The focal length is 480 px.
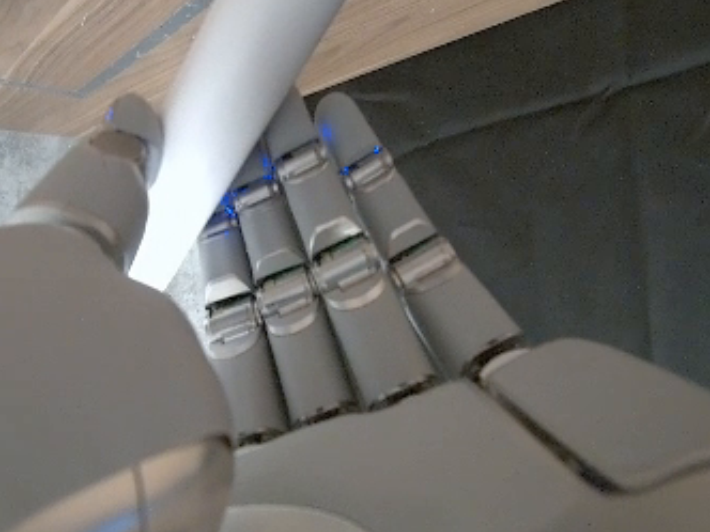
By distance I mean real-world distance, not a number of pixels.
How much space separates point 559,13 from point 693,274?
23.5cm

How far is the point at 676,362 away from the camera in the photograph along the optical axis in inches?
17.42

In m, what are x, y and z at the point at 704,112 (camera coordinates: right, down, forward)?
(0.255, -0.104, 0.427)

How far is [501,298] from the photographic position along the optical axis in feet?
1.75

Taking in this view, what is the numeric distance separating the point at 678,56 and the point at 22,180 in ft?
2.68

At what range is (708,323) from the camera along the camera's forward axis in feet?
1.41

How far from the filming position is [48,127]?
26.49 inches

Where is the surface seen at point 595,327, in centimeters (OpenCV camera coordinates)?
(21.0, 5.4, 47.9)

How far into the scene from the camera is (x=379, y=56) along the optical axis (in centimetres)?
55.4

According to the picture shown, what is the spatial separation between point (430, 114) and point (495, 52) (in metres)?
0.08

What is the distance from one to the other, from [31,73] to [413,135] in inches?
17.13

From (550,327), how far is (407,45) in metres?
0.30

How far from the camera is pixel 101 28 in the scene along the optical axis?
0.41m

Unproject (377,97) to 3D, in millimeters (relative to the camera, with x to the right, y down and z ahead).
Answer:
(21, -189, 616)

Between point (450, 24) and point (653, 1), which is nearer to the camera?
point (653, 1)

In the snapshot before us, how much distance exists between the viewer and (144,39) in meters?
0.44

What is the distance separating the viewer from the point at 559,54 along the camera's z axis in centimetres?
48.6

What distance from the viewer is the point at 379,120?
2.021ft

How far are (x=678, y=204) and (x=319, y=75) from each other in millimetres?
374
